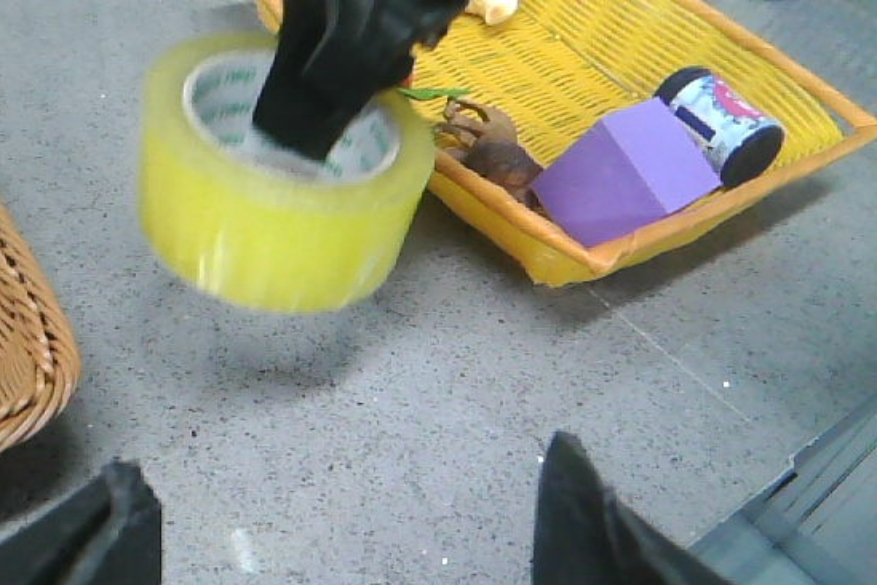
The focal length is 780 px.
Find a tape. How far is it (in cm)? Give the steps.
Pixel: (275, 230)
Opposite edges: (144, 127), (407, 231)
Size in pixels = √((407 − 144)² + (231 − 127)²) = 283 px
Actual size ≈ 9.9 cm
Distance = focal length × actual size / size in pixels = 780 × 9.9 / 283 = 27.3 cm
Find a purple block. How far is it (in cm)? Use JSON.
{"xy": [638, 167], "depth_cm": 39.0}
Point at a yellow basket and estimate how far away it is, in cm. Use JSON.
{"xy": [569, 63], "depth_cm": 61.2}
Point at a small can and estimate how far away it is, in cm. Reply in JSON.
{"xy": [740, 139], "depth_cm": 48.3}
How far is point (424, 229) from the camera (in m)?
0.459
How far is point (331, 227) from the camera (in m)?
0.262
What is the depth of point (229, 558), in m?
0.306
